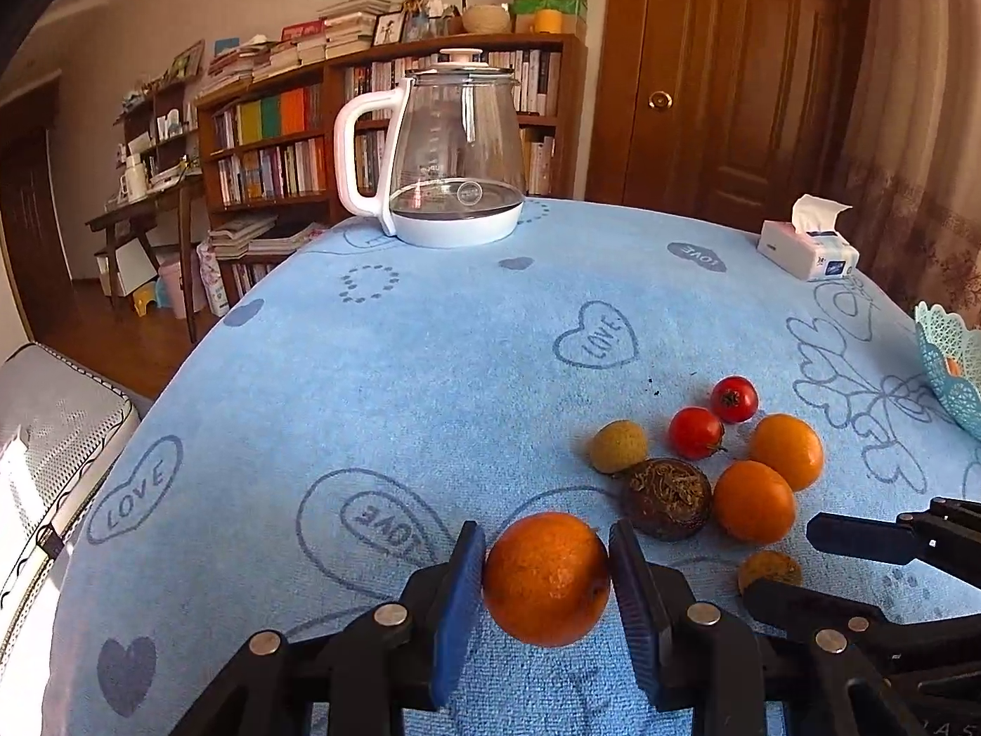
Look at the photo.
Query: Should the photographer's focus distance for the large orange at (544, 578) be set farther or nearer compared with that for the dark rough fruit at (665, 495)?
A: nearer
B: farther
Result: A
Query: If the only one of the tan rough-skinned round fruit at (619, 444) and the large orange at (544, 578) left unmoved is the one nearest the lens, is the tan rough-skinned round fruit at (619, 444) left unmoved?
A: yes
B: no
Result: B
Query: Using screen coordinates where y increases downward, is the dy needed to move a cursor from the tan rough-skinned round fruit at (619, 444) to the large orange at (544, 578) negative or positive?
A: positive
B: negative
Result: A
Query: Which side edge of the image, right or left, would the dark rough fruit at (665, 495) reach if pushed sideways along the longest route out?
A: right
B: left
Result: B
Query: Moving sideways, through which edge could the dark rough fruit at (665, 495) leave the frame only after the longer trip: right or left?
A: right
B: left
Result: B
